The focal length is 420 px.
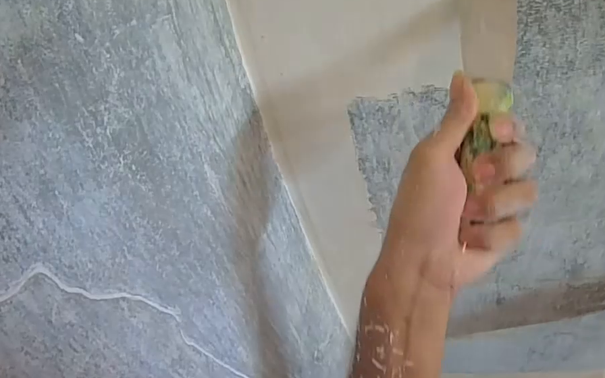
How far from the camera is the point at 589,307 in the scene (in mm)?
445

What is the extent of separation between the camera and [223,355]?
1.049 feet

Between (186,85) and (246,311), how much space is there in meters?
0.196

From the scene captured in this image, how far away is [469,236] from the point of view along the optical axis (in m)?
0.227

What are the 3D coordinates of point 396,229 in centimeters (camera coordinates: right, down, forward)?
(5.4, 2.4, 23.4)

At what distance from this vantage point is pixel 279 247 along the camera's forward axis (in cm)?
41.9

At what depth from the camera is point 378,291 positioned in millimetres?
246

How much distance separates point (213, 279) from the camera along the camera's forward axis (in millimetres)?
315

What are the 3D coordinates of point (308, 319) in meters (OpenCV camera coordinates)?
(0.003, 0.154, 0.482)

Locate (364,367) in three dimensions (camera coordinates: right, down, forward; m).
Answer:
(0.039, 0.125, 0.272)

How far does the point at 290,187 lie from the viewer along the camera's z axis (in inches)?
17.22

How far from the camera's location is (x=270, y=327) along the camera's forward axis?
0.395 meters

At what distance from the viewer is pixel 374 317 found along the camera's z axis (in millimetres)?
254

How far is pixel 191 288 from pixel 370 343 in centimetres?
13.3

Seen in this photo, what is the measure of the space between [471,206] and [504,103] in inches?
2.79

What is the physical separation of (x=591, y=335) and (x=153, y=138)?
618mm

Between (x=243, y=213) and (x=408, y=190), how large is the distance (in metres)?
0.171
